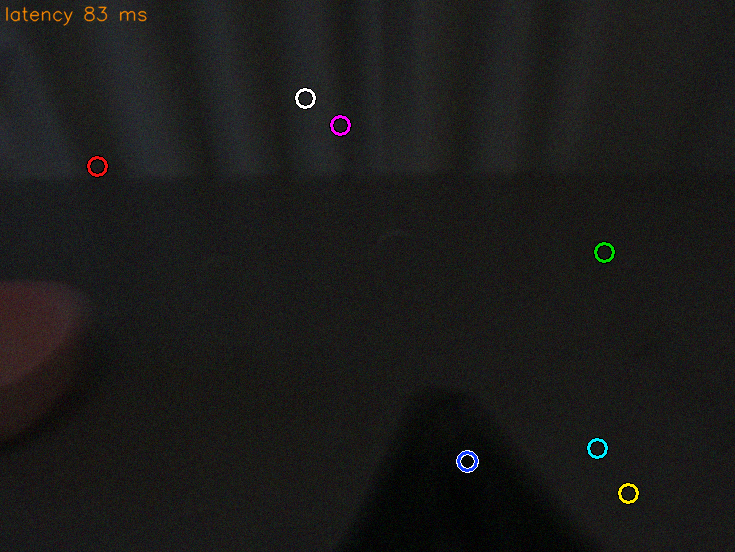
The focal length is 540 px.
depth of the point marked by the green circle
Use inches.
About 20.8 in
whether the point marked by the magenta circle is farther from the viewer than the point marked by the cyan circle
Yes
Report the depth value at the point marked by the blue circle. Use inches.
About 3.0 in
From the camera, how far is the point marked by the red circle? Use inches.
About 30.4 in
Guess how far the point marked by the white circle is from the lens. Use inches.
About 27.3 in
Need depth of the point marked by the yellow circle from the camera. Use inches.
About 11.1 in
